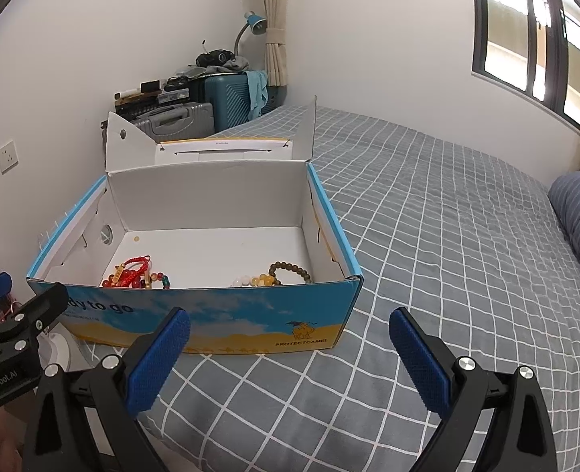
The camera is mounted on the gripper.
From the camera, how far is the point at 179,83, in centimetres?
85.5

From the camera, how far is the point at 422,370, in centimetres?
7.1

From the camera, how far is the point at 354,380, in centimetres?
21.9

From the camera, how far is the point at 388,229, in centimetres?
44.2

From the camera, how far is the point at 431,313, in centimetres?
28.0

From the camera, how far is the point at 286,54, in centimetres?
111.6

